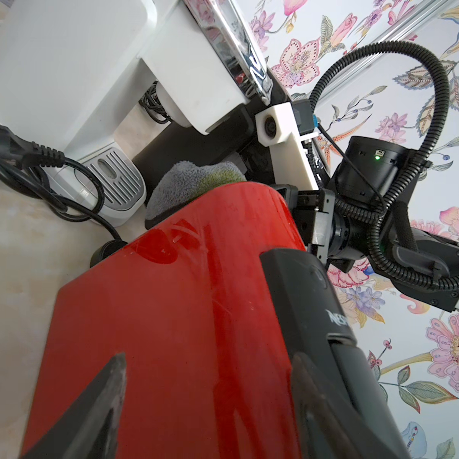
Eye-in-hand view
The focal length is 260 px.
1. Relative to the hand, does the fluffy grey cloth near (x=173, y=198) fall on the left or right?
Pretty sure it's left.
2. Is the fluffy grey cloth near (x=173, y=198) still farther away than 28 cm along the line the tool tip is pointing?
No.
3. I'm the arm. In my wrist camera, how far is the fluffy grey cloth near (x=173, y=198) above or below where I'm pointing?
Move 1.5 cm up.
